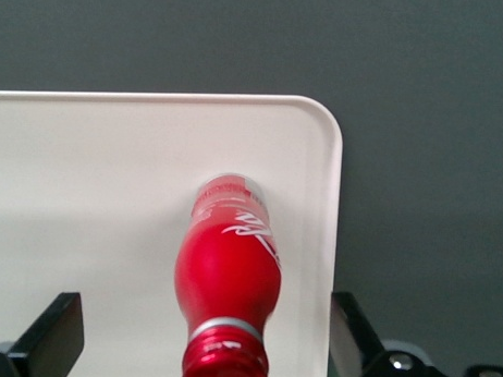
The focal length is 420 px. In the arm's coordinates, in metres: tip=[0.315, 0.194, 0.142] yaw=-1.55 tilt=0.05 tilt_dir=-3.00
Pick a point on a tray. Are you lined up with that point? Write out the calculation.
Tray: pixel (39, 209)
Where the gripper would land: (201, 299)
Error right in the picture ~ -0.128 m
Error up in the picture ~ -0.011 m (as if seen from straight overhead; perspective puts the point's pixel above the landing spot)
Picture right, in the arm's axes = (cos(yaw), sin(yaw)) = (cos(-1.55), sin(-1.55)) = (0.021, -1.000)
Picture up, in the arm's axes = (-sin(yaw), cos(yaw)) = (1.000, 0.021)
Move = error right * picture right + error up * picture up = -0.128 * (0.021, -1.000) + (-0.011) * (1.000, 0.021) = (-0.014, 0.128) m
New position = tip + move = (0.315, 0.194) + (-0.014, 0.128) = (0.301, 0.322) m
Distance to move = sqrt((-0.014)**2 + 0.128**2) = 0.129 m
Lined up (within 0.02 m)? 0.129 >= 0.02, so no
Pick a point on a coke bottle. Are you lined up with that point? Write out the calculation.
Coke bottle: pixel (225, 287)
Where the gripper would land: (201, 299)
Error right in the picture ~ 0.009 m
Error up in the picture ~ 0.002 m
Picture right, in the arm's axes = (cos(yaw), sin(yaw)) = (cos(-1.55), sin(-1.55)) = (0.021, -1.000)
Picture up, in the arm's axes = (-sin(yaw), cos(yaw)) = (1.000, 0.021)
Move = error right * picture right + error up * picture up = 0.009 * (0.021, -1.000) + 0.002 * (1.000, 0.021) = (0.002, -0.009) m
New position = tip + move = (0.315, 0.194) + (0.002, -0.009) = (0.317, 0.185) m
Distance to move = sqrt(0.002**2 + (-0.009)**2) = 0.009 m
Lined up (within 0.02 m)? 0.009 < 0.02, so yes
